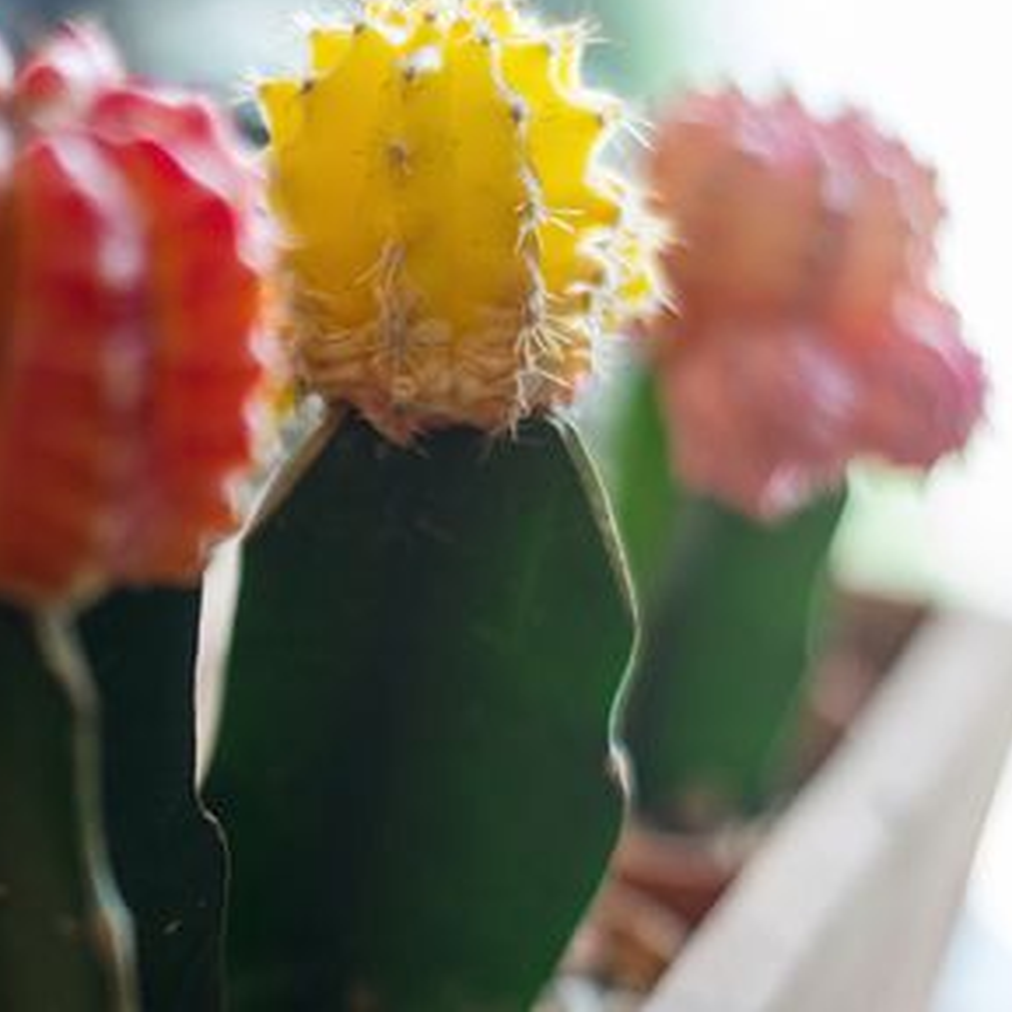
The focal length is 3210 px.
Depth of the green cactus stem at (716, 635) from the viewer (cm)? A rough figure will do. 36 centimetres.
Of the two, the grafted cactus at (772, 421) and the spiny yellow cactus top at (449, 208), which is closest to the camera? The spiny yellow cactus top.
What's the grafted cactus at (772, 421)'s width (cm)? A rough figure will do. 3 centimetres.
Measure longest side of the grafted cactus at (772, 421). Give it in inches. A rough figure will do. 3 inches.
